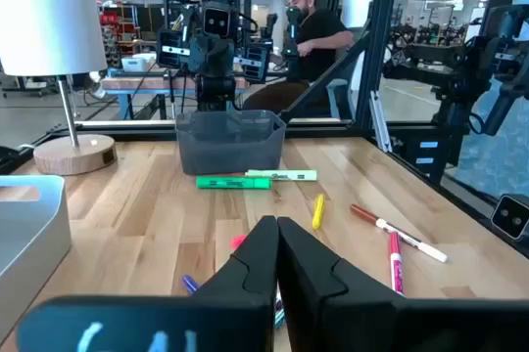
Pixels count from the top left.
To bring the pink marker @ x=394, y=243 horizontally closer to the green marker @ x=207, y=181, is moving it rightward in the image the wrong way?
Yes.
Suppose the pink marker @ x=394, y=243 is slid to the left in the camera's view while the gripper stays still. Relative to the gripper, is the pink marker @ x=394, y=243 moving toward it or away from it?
Toward it.
